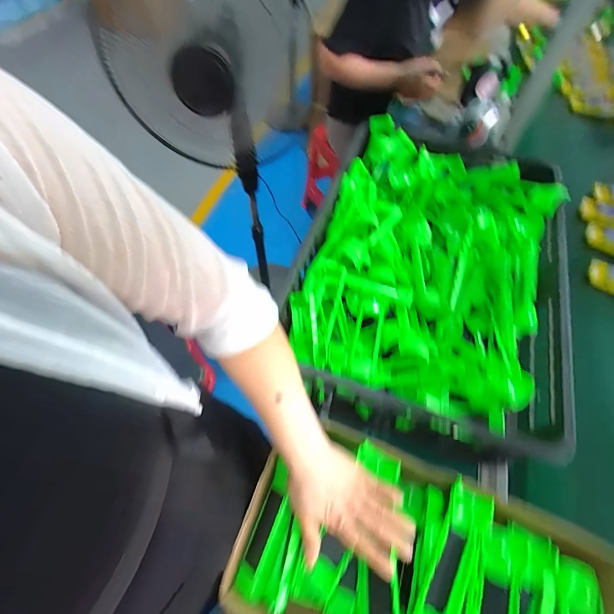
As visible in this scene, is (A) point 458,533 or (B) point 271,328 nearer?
(B) point 271,328

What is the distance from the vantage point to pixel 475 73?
2.889ft

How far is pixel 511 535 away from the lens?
40.0 centimetres

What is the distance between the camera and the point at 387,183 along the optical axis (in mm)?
701

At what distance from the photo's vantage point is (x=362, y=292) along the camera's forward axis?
0.56 meters

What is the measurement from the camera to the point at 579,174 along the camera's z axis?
1.18m

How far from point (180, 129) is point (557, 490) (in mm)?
1032

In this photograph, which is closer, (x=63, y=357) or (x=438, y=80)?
(x=63, y=357)

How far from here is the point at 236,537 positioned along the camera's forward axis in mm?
374

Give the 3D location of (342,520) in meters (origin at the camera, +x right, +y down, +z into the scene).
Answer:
(0.040, 0.241, 0.370)

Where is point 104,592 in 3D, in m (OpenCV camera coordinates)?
(-0.138, 0.195, 0.224)

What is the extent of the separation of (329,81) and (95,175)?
112.0 cm

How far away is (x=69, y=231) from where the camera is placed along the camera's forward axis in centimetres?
16.8

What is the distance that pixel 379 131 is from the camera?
0.68m

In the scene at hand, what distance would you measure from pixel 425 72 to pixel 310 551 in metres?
1.07

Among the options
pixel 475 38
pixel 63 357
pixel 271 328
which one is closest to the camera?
pixel 63 357

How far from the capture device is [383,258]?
0.57 metres

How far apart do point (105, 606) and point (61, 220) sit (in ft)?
0.84

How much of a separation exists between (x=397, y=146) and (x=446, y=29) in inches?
23.70

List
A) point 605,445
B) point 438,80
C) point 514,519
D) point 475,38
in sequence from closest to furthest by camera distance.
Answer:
point 514,519 → point 605,445 → point 438,80 → point 475,38

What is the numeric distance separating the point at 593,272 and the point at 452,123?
447 mm

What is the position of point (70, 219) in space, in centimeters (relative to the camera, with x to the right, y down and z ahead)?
(-12.0, -4.4, 16.7)

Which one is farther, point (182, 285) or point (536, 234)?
point (536, 234)
